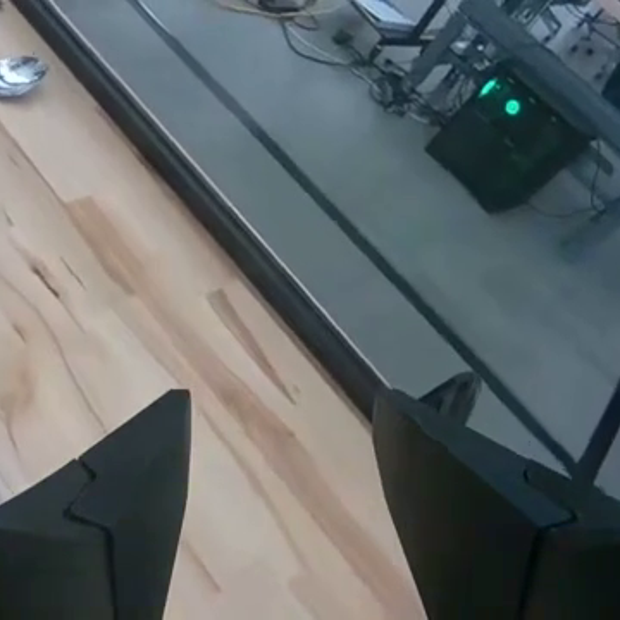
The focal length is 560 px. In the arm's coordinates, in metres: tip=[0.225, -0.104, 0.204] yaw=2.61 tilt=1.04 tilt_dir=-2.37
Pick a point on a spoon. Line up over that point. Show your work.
Spoon: pixel (7, 80)
Where the gripper would land: (62, 593)
Gap right in the image ≈ -0.110 m
Gap up in the image ≈ 0.367 m
Image right, in the arm's axes = (cos(yaw), sin(yaw)) = (cos(2.61), sin(2.61)) = (-0.862, 0.507)
Image up, in the arm's axes = (-sin(yaw), cos(yaw)) = (-0.507, -0.862)
Move = gap right × image right + gap up × image up = -0.110 × (-0.862, 0.507) + 0.367 × (-0.507, -0.862) = (-0.091, -0.372) m
Target = tip + move = (0.225, -0.104) + (-0.091, -0.372) = (0.134, -0.476) m
Length of the move = √((-0.091)² + (-0.372)²) = 0.383 m
Lined up already (within 0.02 m)? 0.383 ≥ 0.02, so no
